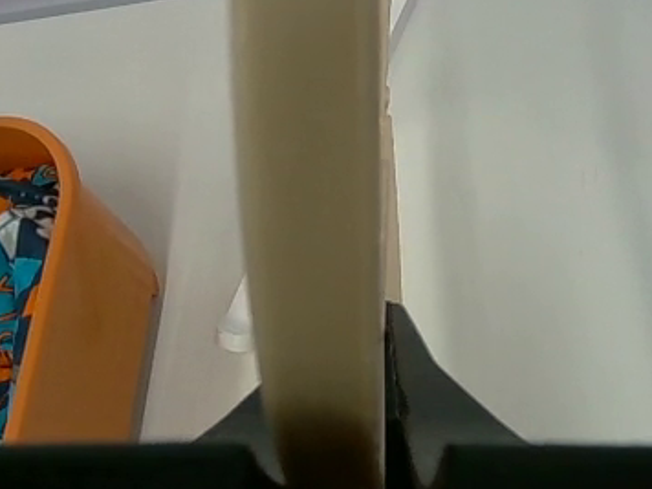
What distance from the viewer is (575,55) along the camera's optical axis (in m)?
0.592

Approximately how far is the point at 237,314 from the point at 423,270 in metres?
0.148

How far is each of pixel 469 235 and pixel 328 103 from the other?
1.669 feet

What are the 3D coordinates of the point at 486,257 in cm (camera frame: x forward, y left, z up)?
(54.3, -12.3, -1.0)

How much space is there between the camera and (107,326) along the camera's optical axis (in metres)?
0.500

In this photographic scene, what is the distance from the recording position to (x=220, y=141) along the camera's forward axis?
654 millimetres

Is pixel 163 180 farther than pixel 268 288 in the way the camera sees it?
Yes

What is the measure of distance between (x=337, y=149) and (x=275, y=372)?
0.074 ft

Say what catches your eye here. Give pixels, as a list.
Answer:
- hanger (310, 108)

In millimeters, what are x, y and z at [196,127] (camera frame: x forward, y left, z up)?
(667, 118, 108)

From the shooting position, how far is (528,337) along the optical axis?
511mm

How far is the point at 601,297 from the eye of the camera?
508 millimetres

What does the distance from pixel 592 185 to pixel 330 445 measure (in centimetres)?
51.7

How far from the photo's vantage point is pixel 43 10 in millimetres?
793

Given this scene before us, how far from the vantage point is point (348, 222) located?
0.202 feet

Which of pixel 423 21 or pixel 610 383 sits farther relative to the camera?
pixel 423 21

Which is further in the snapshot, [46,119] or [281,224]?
[46,119]

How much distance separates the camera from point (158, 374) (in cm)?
57.6
